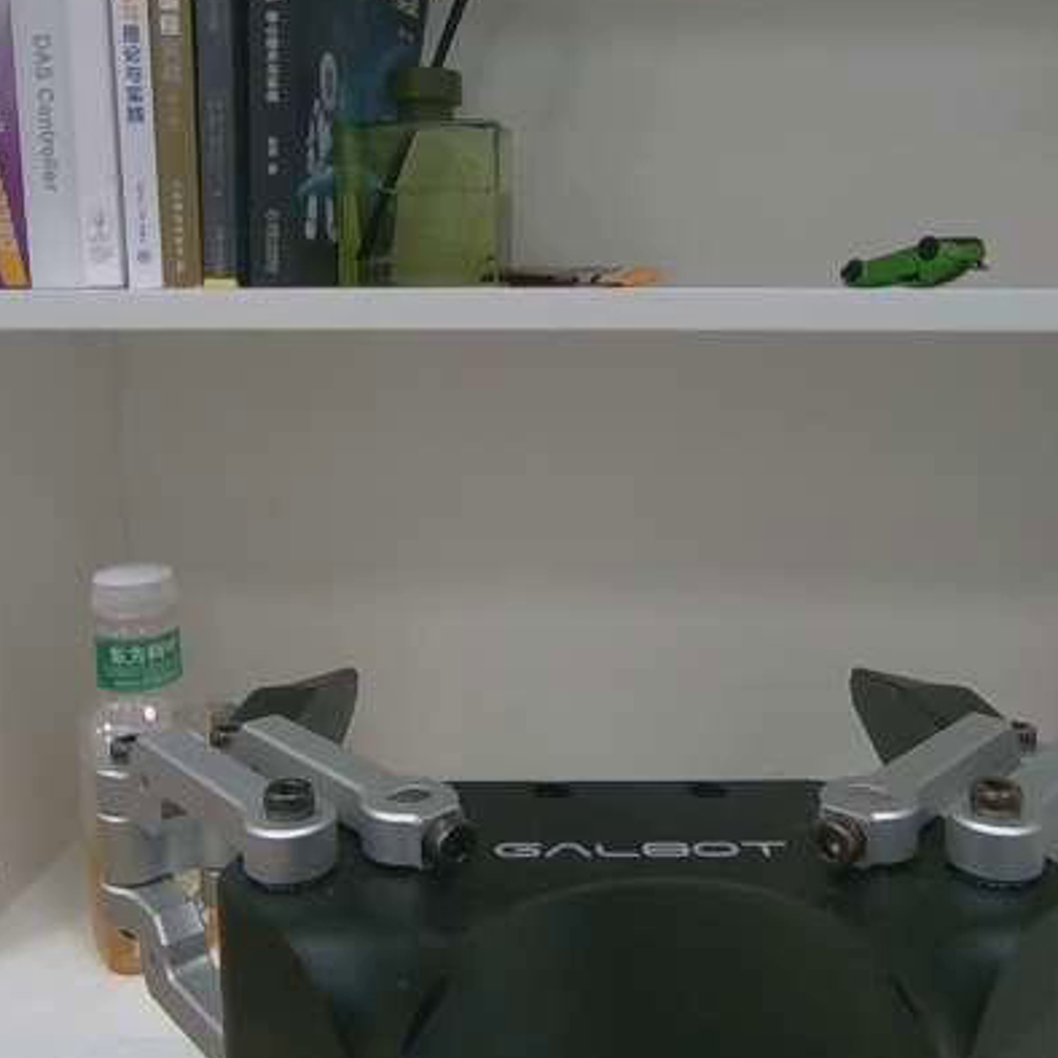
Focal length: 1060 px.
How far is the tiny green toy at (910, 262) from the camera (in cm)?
59.6
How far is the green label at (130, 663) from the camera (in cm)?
51.7
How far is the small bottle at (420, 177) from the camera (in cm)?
57.7
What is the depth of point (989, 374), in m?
0.700
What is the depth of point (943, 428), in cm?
70.6
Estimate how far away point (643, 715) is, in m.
0.746
